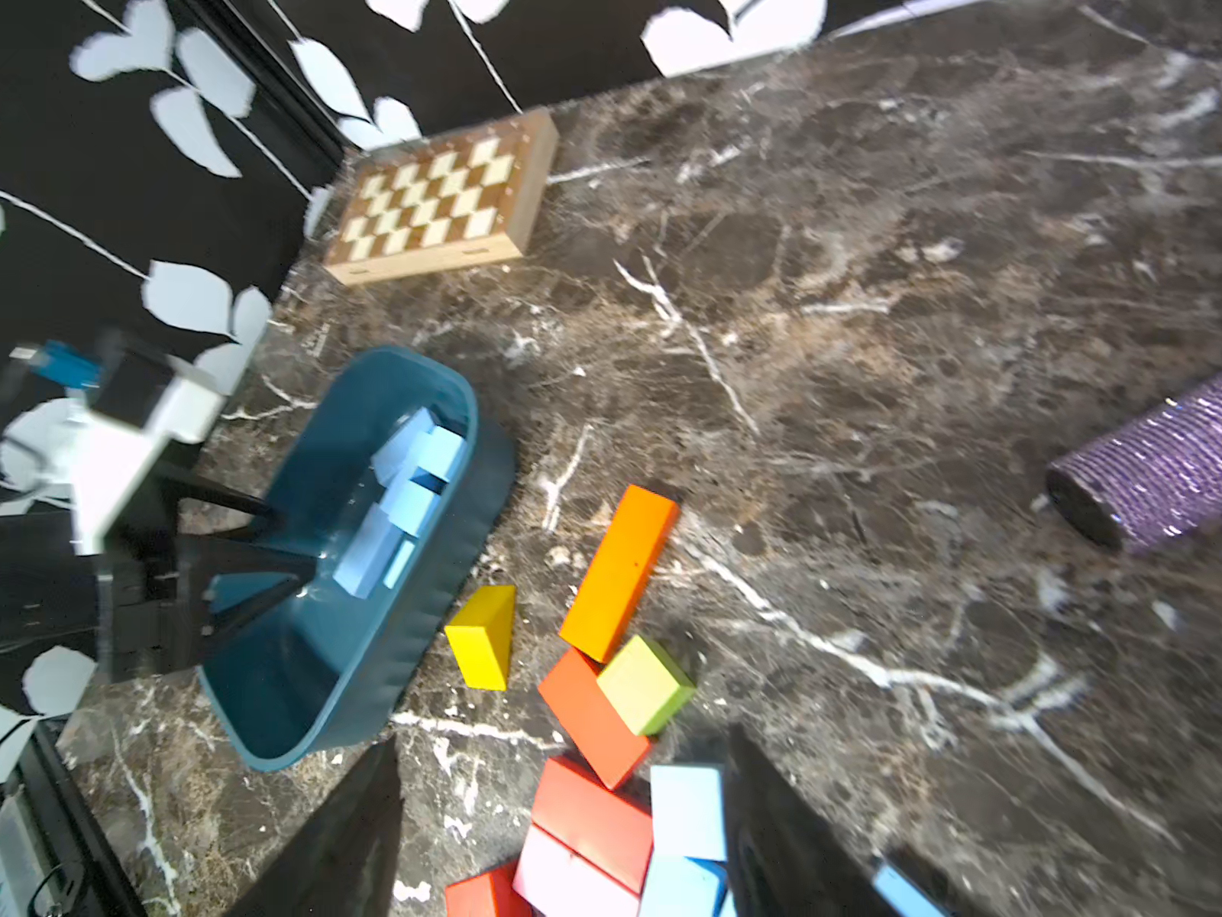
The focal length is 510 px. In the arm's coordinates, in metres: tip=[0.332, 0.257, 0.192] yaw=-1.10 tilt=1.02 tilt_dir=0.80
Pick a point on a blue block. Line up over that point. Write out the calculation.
Blue block: at (683, 785)
Where the gripper would land: (739, 760)
Error right in the picture ≈ -0.018 m
Error up in the picture ≈ -0.009 m
Picture right, in the arm's axes = (cos(yaw), sin(yaw)) = (cos(-1.10), sin(-1.10)) = (0.454, -0.891)
Picture up, in the arm's axes = (-sin(yaw), cos(yaw)) = (0.891, 0.454)
Move = error right * picture right + error up * picture up = -0.018 * (0.454, -0.891) + (-0.009) * (0.891, 0.454) = (-0.016, 0.012) m
New position = tip + move = (0.332, 0.257) + (-0.016, 0.012) = (0.316, 0.269) m
Distance to move = sqrt((-0.016)^2 + 0.012^2) = 0.02000 m
Lined up to begin with (within 0.02 m)? 0.02000 >= 0.02, so no
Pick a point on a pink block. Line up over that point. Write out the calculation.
Pink block: at (561, 883)
Where the gripper would land: (739, 760)
Error right in the picture ≈ -0.084 m
Error up in the picture ≈ -0.048 m
Picture right, in the arm's axes = (cos(yaw), sin(yaw)) = (cos(-1.10), sin(-1.10)) = (0.454, -0.891)
Picture up, in the arm's axes = (-sin(yaw), cos(yaw)) = (0.891, 0.454)
Move = error right * picture right + error up * picture up = -0.084 * (0.454, -0.891) + (-0.048) * (0.891, 0.454) = (-0.081, 0.053) m
New position = tip + move = (0.332, 0.257) + (-0.081, 0.053) = (0.251, 0.310) m
Distance to move = sqrt((-0.081)^2 + 0.053^2) = 0.097 m
Lined up to begin with (within 0.02 m)? 0.097 >= 0.02, so no
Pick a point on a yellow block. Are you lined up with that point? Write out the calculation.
Yellow block: at (480, 632)
Where the gripper would land: (739, 760)
Error right in the picture ≈ -0.127 m
Error up in the picture ≈ 0.059 m
Picture right, in the arm's axes = (cos(yaw), sin(yaw)) = (cos(-1.10), sin(-1.10)) = (0.454, -0.891)
Picture up, in the arm's axes = (-sin(yaw), cos(yaw)) = (0.891, 0.454)
Move = error right * picture right + error up * picture up = -0.127 * (0.454, -0.891) + 0.059 * (0.891, 0.454) = (-0.005, 0.140) m
New position = tip + move = (0.332, 0.257) + (-0.005, 0.140) = (0.327, 0.397) m
Distance to move = sqrt((-0.005)^2 + 0.140^2) = 0.140 m
Lined up (within 0.02 m)? 0.140 >= 0.02, so no
